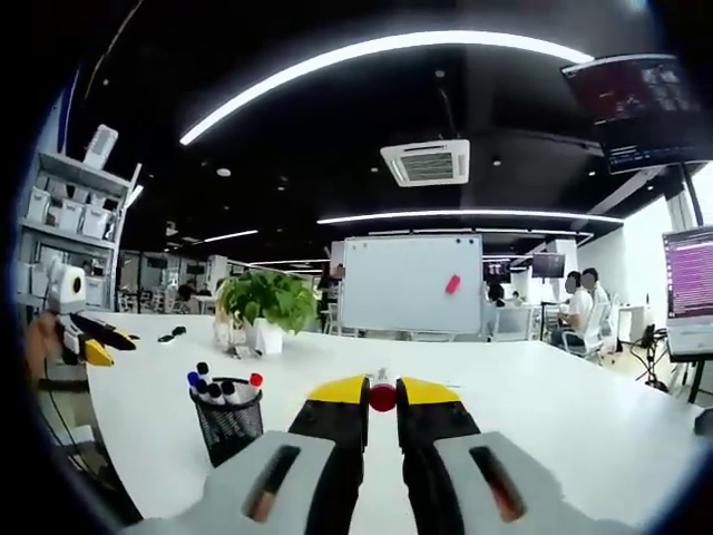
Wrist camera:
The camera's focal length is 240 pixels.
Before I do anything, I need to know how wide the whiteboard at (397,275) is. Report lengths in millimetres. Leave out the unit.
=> 585
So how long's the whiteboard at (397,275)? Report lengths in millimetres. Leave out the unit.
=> 884
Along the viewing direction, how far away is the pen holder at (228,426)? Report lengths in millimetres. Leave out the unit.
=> 164
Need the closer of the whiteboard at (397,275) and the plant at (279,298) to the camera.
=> plant
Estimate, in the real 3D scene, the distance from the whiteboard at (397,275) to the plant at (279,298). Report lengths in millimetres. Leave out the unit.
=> 892
